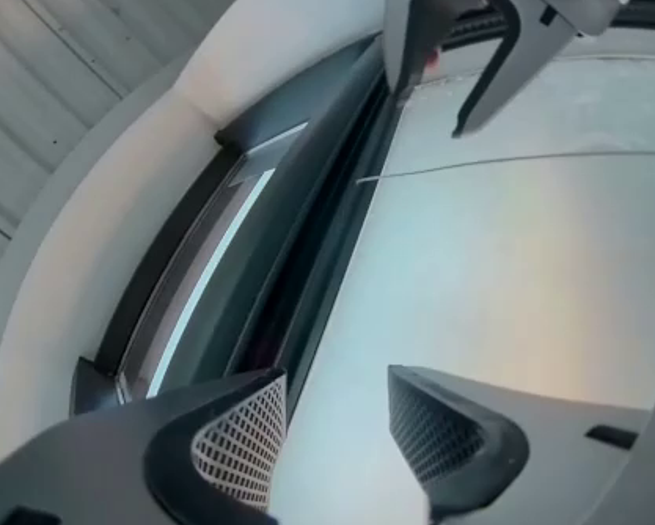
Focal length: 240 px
**Find the distance between the point at (299, 123) and the point at (143, 332). In centimeters, please. Just the number.**
76.7

**Give the depth of the point at (280, 266) relative to the camera. In centimeters, please. Just the number.**
14.9

**Depth to the point at (299, 123), please. In centimeters, please. Just the number.**
62.7

